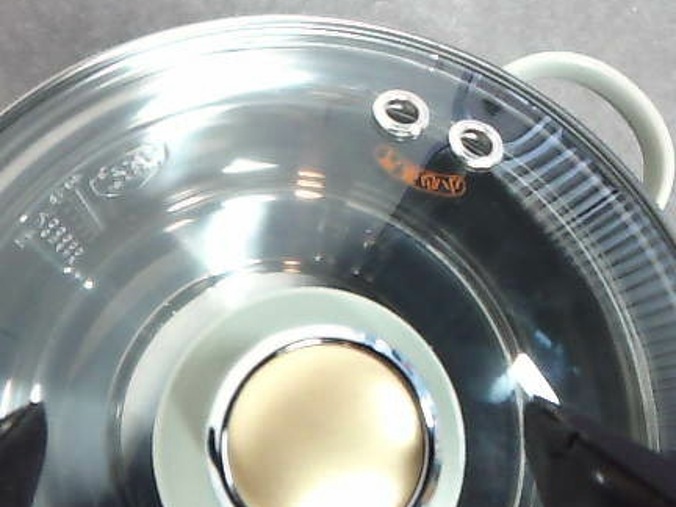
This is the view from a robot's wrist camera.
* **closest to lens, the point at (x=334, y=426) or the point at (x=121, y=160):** The point at (x=334, y=426)
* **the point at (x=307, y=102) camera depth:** 21.9 centimetres
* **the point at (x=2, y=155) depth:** 19.2 centimetres
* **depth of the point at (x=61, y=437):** 21.2 centimetres
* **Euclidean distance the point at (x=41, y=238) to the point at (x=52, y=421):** 5.7 centimetres
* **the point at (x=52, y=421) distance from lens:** 21.3 centimetres
